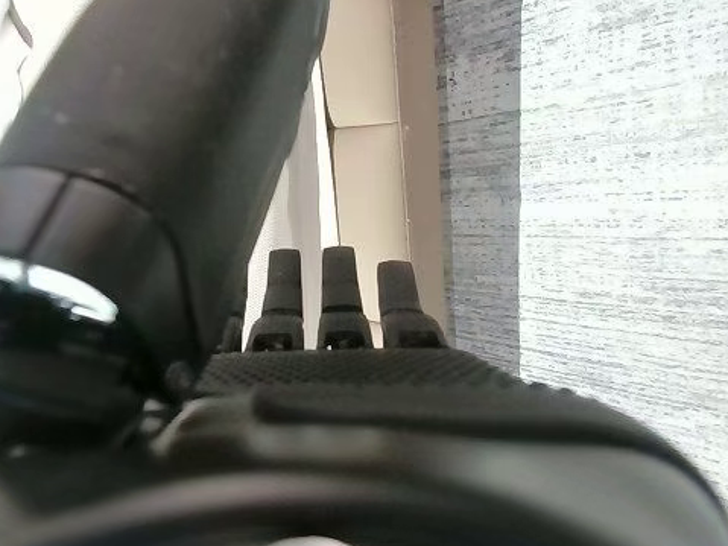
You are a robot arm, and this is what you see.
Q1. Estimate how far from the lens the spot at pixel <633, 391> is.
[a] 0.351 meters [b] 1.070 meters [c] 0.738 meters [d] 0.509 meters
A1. c

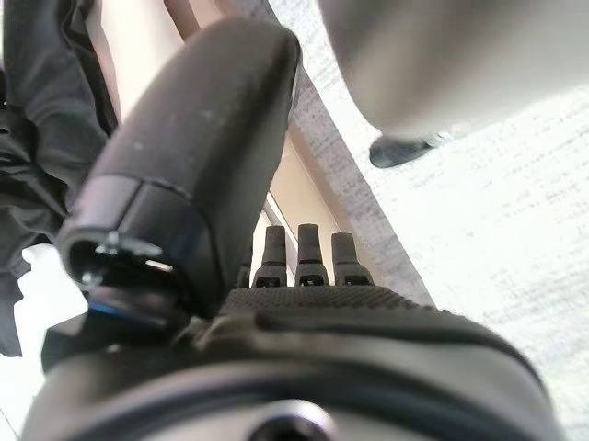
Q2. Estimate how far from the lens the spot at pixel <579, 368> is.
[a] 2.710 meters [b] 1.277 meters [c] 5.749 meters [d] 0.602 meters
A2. d

